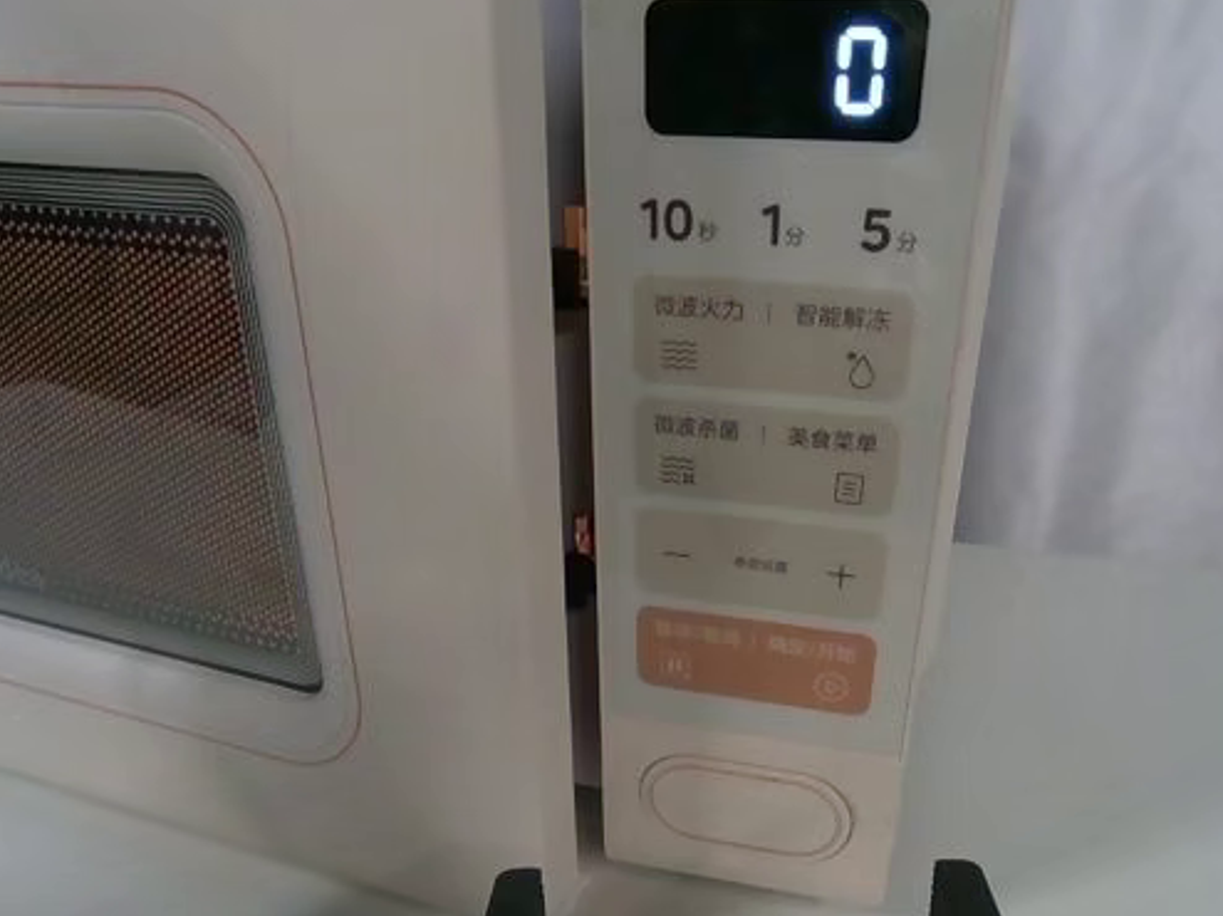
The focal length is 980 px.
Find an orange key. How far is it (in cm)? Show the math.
Pixel: (753, 669)
Opposite edges: (636, 642), (874, 677)
Apparent size = sqrt((874 - 636)^2 + (677 - 642)^2) = 241 px
Actual size: about 5.9 cm
Depth = focal length * actual size / apparent size = 980 * 5.9 / 241 = 24.0 cm
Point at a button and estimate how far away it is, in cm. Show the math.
Pixel: (748, 805)
Opposite edges: (641, 790), (851, 824)
Apparent size = sqrt((851 - 641)^2 + (824 - 790)^2) = 213 px
Actual size: about 5.7 cm
Depth = focal length * actual size / apparent size = 980 * 5.7 / 213 = 26.2 cm
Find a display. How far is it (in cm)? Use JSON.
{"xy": [783, 68], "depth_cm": 18.1}
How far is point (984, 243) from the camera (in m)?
0.193
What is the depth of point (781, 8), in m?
0.177
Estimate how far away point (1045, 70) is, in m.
0.495
